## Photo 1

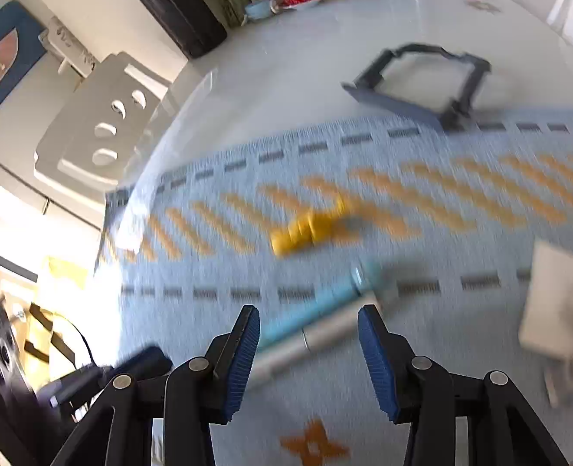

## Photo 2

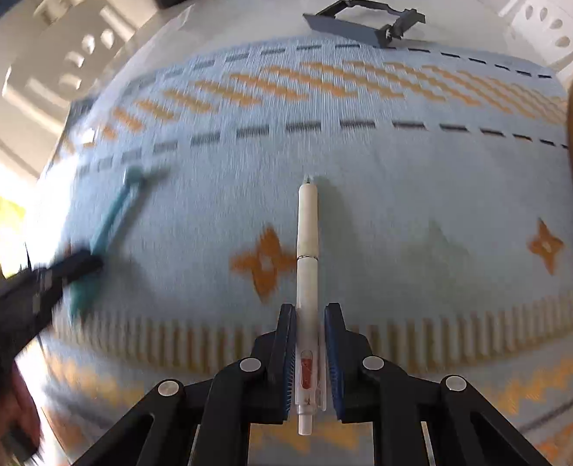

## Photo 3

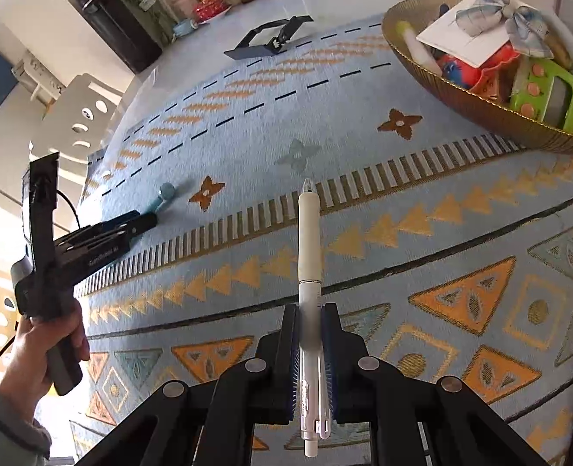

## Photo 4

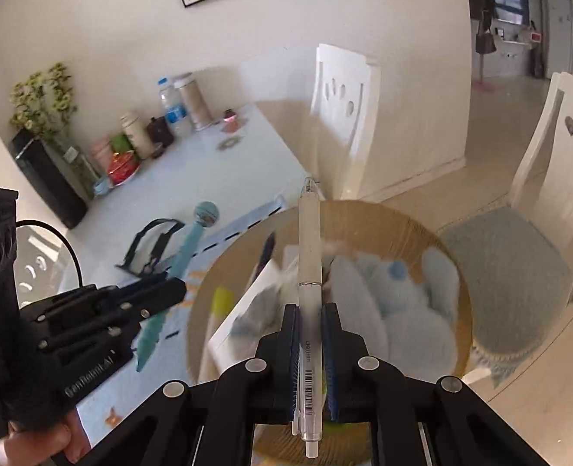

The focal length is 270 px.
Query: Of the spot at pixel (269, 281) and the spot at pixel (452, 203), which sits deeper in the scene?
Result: spot at pixel (452, 203)
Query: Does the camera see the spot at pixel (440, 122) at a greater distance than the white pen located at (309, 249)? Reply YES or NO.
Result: YES
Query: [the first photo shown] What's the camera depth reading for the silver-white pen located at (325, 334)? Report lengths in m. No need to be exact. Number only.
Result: 0.15
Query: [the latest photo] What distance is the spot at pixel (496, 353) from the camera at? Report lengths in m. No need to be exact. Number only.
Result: 0.41
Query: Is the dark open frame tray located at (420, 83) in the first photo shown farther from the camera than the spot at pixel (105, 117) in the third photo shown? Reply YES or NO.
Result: NO
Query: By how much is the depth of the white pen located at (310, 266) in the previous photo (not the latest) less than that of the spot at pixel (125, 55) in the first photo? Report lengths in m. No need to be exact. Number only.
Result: 0.32
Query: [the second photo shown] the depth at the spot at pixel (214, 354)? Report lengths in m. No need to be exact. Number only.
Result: 0.14
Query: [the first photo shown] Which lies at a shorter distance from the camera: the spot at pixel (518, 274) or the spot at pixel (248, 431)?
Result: spot at pixel (518, 274)
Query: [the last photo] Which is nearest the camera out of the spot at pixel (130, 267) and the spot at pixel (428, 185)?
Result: spot at pixel (130, 267)
